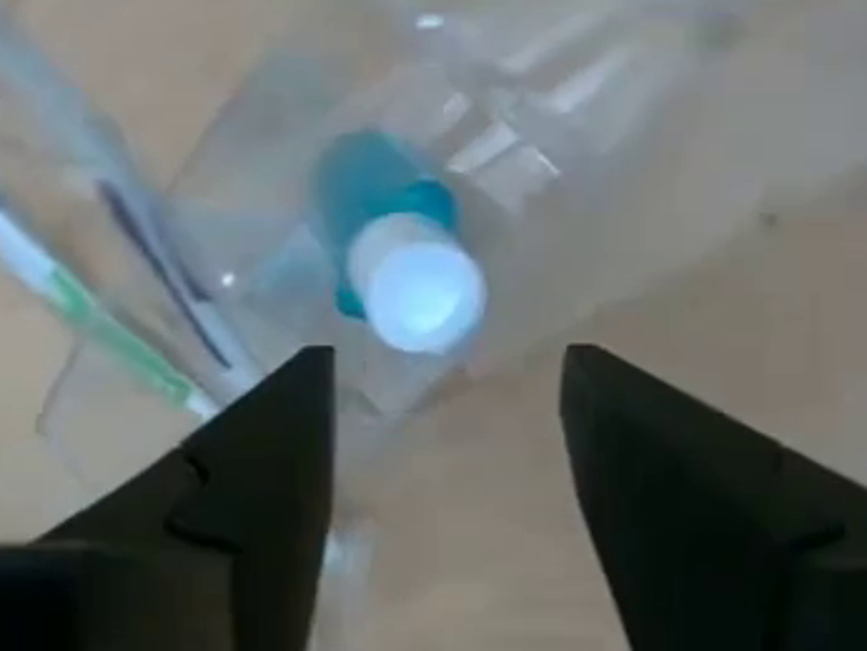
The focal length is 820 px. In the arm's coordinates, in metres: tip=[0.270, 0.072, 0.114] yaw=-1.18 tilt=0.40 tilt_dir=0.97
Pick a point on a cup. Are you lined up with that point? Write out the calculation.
Cup: at (424, 171)
Spot straight below the gripper: (505, 288)
Offset right in the image ≈ -0.023 m
Offset up in the image ≈ 0.034 m
Image right, in the arm's axes = (cos(yaw), sin(yaw)) = (cos(-1.18), sin(-1.18)) = (0.381, -0.925)
Image up, in the arm's axes = (-sin(yaw), cos(yaw)) = (0.925, 0.381)
Move = offset right * image right + offset up * image up = -0.023 * (0.381, -0.925) + 0.034 * (0.925, 0.381) = (0.023, 0.034) m
Goal = tip + move = (0.270, 0.072) + (0.023, 0.034) = (0.293, 0.106) m
Length of the move = sqrt(0.023^2 + 0.034^2) = 0.041 m
Lined up (within 0.02 m)? 0.041 >= 0.02, so no
